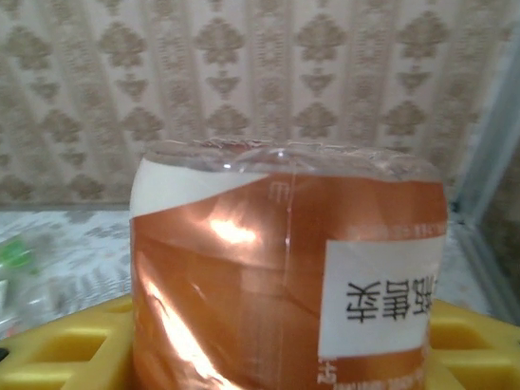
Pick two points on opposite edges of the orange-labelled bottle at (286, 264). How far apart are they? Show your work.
Actual size: about 5.1 cm
Endpoints: (132, 264), (439, 264)
Size in the image = 439 - 132 = 307 px
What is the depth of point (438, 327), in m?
0.07
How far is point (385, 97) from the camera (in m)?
0.57
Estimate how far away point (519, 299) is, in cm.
55.6
